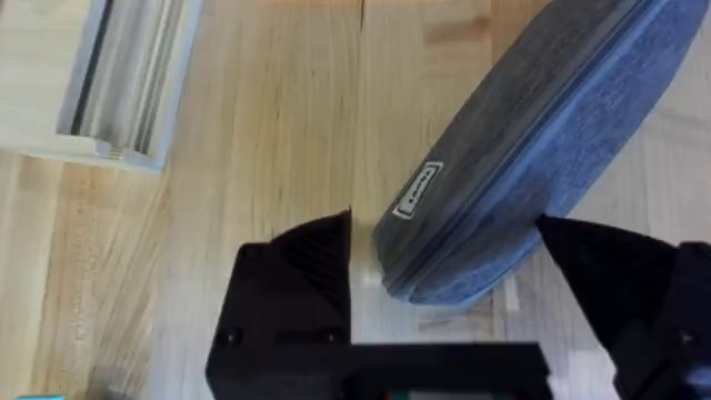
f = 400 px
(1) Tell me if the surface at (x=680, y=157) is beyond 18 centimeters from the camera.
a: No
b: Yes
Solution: b
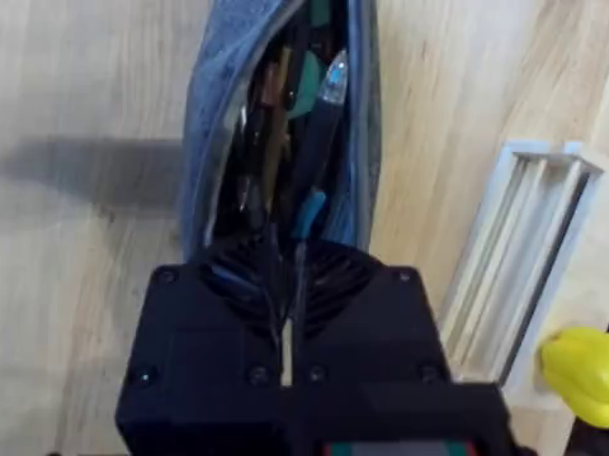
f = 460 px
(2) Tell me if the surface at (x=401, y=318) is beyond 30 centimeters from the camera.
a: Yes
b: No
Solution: b
